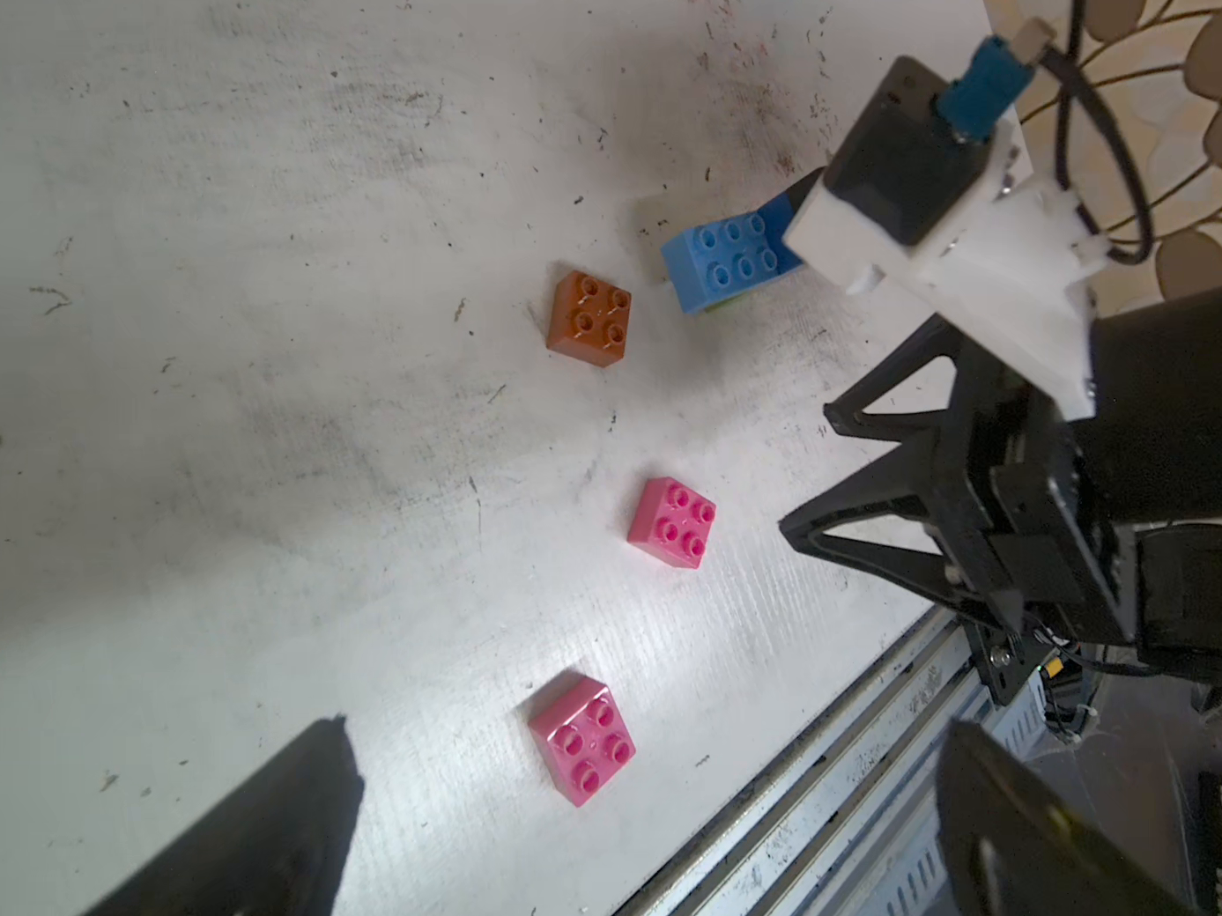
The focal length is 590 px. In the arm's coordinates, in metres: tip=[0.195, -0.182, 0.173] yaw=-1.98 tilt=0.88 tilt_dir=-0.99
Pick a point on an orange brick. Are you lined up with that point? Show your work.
Orange brick: pixel (589, 319)
Where the gripper would land if it went straight down: (412, 646)
Gap right in the picture: about 0.059 m
Gap up in the picture: about 0.129 m
Picture right, in the arm's axes = (cos(yaw), sin(yaw)) = (cos(-1.98), sin(-1.98)) = (-0.398, -0.917)
Picture up, in the arm's axes = (-sin(yaw), cos(yaw)) = (0.917, -0.398)
Move = gap right * picture right + gap up * picture up = 0.059 * (-0.398, -0.917) + 0.129 * (0.917, -0.398) = (0.095, -0.105) m
New position = tip + move = (0.195, -0.182) + (0.095, -0.105) = (0.290, -0.287) m
Length of the move = sqrt(0.095^2 + (-0.105)^2) = 0.142 m
Lined up (within 0.02 m)? 0.142 >= 0.02, so no
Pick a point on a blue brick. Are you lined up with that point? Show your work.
Blue brick: pixel (727, 257)
Where the gripper would land if it went straight down: (412, 646)
Gap right in the picture: about 0.106 m
Gap up in the picture: about 0.154 m
Picture right, in the arm's axes = (cos(yaw), sin(yaw)) = (cos(-1.98), sin(-1.98)) = (-0.398, -0.917)
Picture up, in the arm's axes = (-sin(yaw), cos(yaw)) = (0.917, -0.398)
Move = gap right * picture right + gap up * picture up = 0.106 * (-0.398, -0.917) + 0.154 * (0.917, -0.398) = (0.099, -0.158) m
New position = tip + move = (0.195, -0.182) + (0.099, -0.158) = (0.294, -0.340) m
Length of the move = sqrt(0.099^2 + (-0.158)^2) = 0.186 m
Lined up (within 0.02 m)? 0.186 >= 0.02, so no
